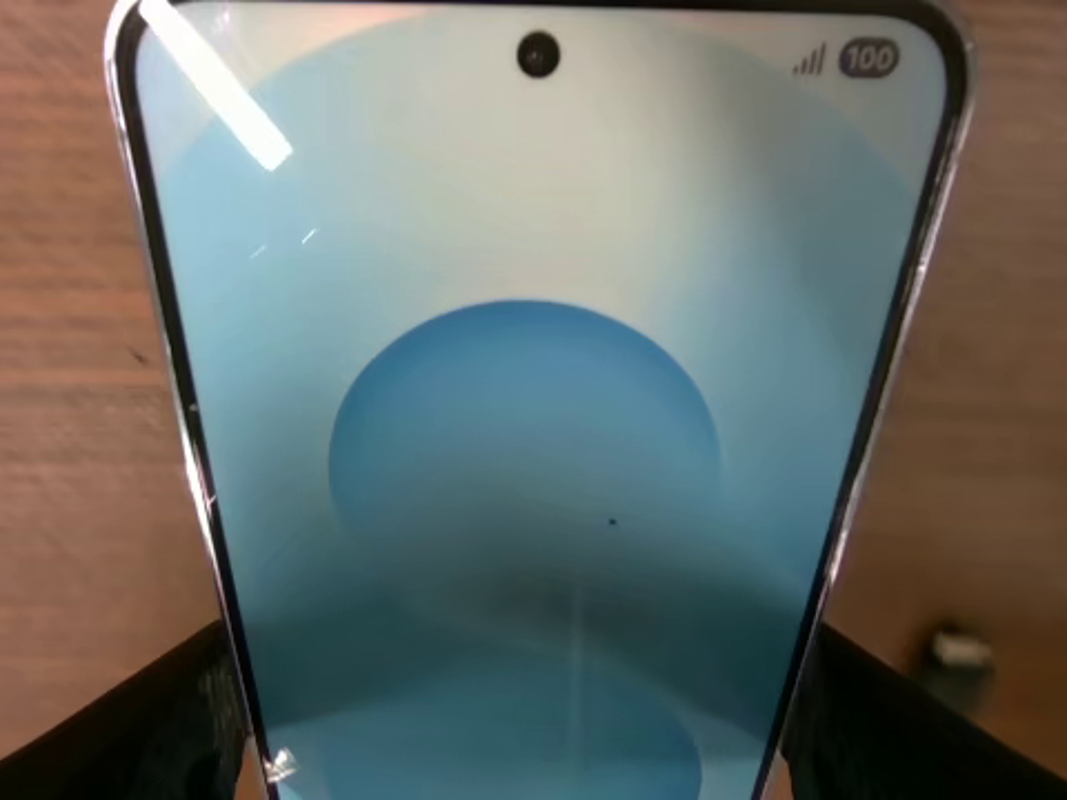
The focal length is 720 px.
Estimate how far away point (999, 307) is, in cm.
10.7
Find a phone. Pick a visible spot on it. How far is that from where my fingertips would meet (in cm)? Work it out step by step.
Where the fingertips would meet: at (509, 656), depth ≈ 9.5 cm
Phone: at (539, 225), depth ≈ 6.6 cm
Ahead = object depth − fingertip depth = 6.6 − 9.5 = -2.9 cm
Right of the fingertips ≈ 0.3 cm
Down from the fingertips ≈ -5.0 cm
Straight-line distance = √(ahead² + right² + down²) = √((-2.9)² + 0.3² + (-5.0)²) = 5.8 cm
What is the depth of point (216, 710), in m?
0.084
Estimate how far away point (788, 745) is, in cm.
9.1
